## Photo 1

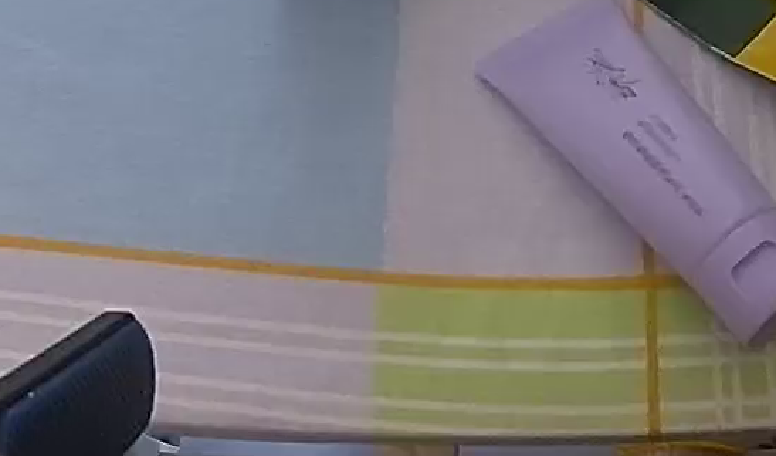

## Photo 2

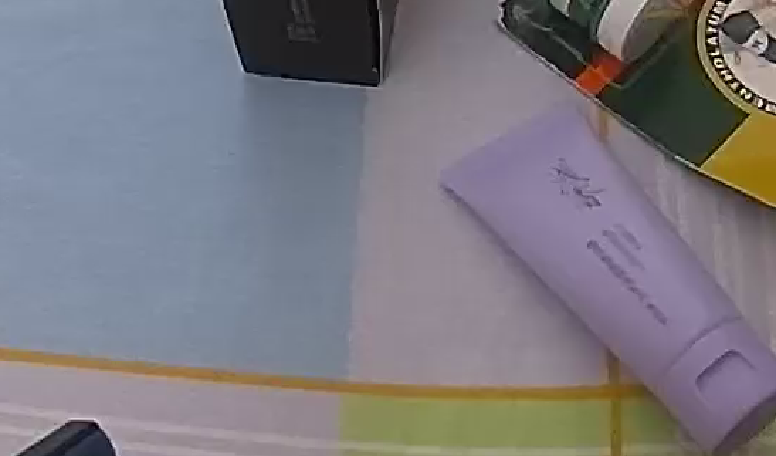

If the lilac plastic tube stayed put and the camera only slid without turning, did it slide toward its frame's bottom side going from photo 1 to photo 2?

No

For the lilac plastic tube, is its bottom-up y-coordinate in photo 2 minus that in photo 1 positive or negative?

Negative

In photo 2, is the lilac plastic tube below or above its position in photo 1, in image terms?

Below

